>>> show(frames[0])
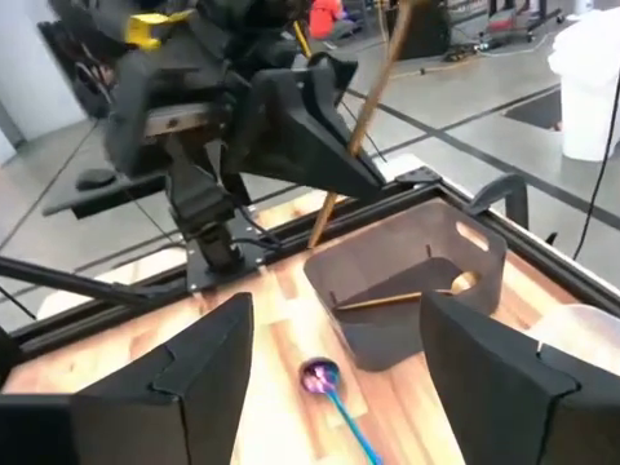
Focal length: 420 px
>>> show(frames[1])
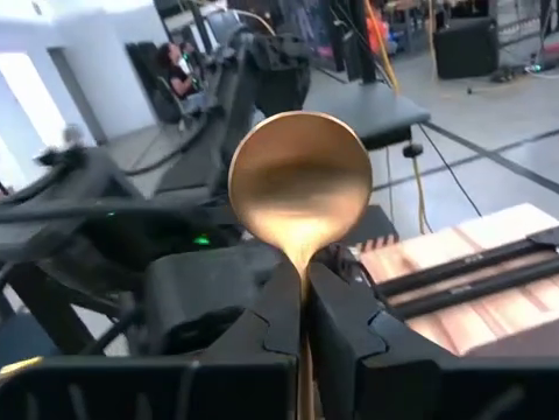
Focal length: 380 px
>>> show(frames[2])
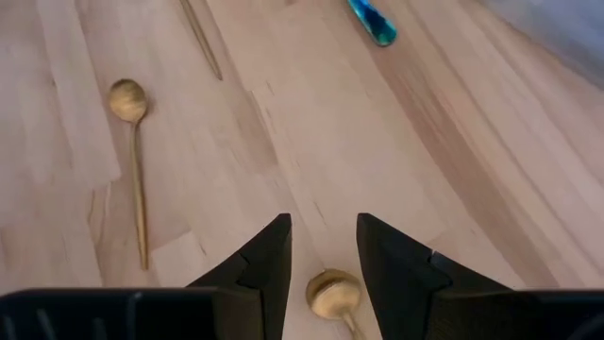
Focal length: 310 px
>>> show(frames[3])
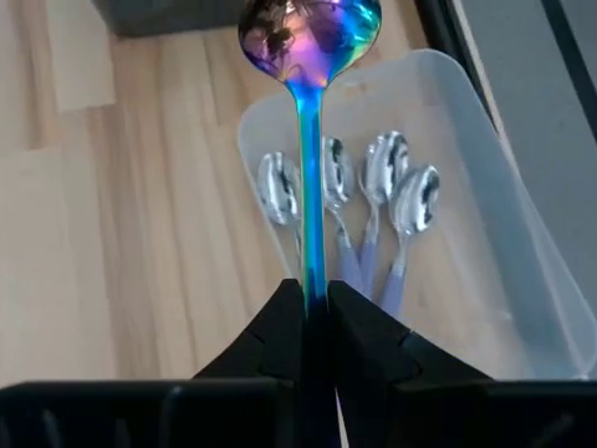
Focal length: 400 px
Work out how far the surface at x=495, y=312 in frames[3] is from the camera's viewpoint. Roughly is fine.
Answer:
1 ft.
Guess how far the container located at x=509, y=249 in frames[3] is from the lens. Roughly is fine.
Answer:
Depth: 1 ft.
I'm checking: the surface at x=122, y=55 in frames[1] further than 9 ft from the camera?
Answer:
yes
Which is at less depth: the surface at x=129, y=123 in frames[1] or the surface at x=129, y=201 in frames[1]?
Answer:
The surface at x=129, y=201 in frames[1].
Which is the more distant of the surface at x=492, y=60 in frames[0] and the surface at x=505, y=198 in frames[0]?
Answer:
the surface at x=492, y=60 in frames[0]
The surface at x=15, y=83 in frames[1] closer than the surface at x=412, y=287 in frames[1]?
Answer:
no
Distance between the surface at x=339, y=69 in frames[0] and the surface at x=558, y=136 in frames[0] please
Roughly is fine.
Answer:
I get 9 ft.
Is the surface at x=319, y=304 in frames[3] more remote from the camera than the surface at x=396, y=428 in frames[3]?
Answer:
yes
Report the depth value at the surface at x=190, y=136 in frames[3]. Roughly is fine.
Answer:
Somewhere near 1 ft.
